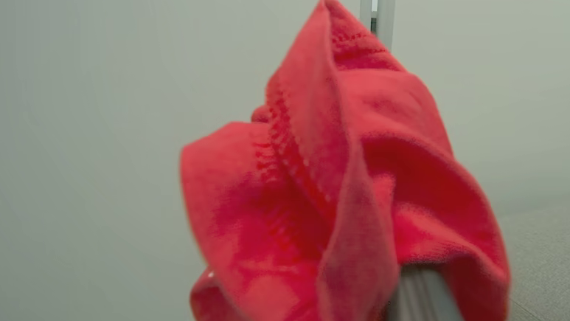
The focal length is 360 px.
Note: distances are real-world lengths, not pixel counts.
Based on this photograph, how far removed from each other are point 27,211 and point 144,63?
0.996 ft

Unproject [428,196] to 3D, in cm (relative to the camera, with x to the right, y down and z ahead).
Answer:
(2.7, 0.7, 6.6)

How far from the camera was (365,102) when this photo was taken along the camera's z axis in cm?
7.3

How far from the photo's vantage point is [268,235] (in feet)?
0.208

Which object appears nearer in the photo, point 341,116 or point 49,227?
point 341,116

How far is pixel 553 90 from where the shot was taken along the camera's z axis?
989 mm

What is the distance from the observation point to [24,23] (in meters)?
0.576

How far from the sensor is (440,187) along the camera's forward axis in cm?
6.6

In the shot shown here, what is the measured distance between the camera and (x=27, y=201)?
65.1cm

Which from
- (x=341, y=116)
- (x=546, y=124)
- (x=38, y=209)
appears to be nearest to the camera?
(x=341, y=116)

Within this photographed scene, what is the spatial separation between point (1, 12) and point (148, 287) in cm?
51.8

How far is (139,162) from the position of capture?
68.7 cm

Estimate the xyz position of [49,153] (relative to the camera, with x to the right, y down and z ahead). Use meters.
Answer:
(-0.371, -0.013, 0.640)

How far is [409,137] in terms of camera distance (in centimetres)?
6.3

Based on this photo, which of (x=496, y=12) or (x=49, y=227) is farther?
(x=496, y=12)

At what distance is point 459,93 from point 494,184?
33.3cm

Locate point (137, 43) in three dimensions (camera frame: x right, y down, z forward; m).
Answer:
(-0.240, -0.194, 0.629)

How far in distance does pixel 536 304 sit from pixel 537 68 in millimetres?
796

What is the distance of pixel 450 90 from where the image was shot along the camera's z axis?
864 millimetres

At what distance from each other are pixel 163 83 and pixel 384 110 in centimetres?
64.1

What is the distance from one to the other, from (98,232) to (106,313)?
0.163 metres

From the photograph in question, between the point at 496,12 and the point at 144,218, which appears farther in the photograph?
the point at 496,12

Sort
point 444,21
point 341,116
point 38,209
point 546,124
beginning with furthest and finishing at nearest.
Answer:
point 546,124, point 444,21, point 38,209, point 341,116
